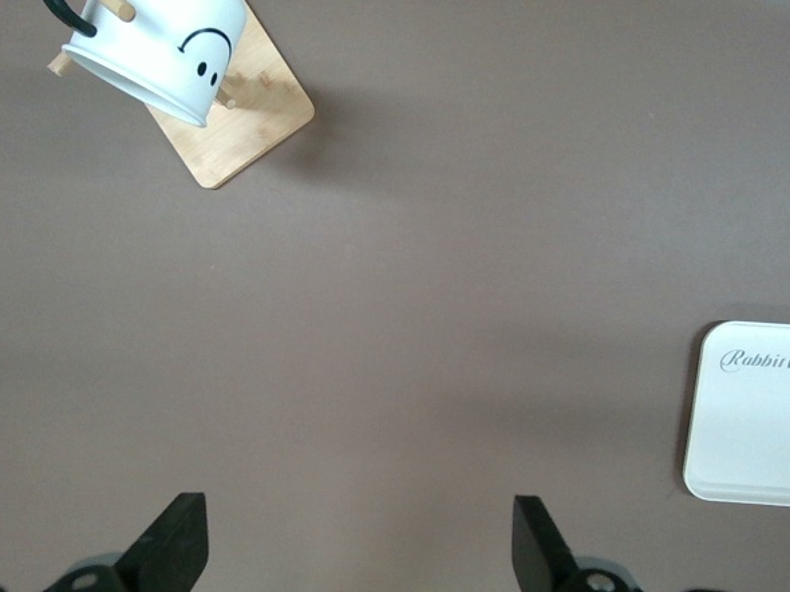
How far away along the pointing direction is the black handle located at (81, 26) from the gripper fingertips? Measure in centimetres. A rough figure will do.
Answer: The forward distance from the fingertips along the gripper's pointing direction to the black handle located at (81, 26) is 16 centimetres.
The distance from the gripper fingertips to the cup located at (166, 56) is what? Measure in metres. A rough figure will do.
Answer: Straight-line range from the fingertips to the cup located at (166, 56): 0.31 metres.
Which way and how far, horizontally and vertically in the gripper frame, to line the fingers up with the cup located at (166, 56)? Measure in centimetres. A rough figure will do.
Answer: The alignment correction needed for the cup located at (166, 56) in the tool frame is 13 centimetres left and 22 centimetres up.
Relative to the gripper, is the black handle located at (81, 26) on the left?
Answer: Yes.
